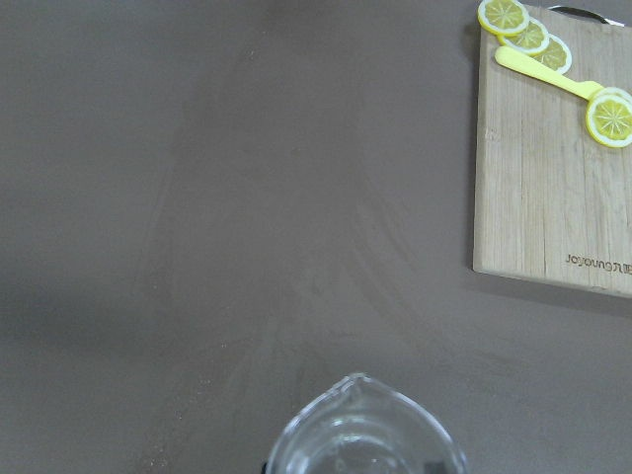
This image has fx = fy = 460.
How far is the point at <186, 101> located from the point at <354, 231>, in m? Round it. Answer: approximately 0.21 meters
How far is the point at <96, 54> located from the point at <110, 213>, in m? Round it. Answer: approximately 0.17 meters
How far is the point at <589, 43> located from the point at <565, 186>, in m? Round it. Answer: approximately 0.19 meters
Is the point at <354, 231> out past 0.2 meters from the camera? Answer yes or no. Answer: yes
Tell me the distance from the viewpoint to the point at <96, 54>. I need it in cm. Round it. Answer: approximately 46 centimeters
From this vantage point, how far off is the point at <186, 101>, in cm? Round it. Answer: approximately 46 centimeters
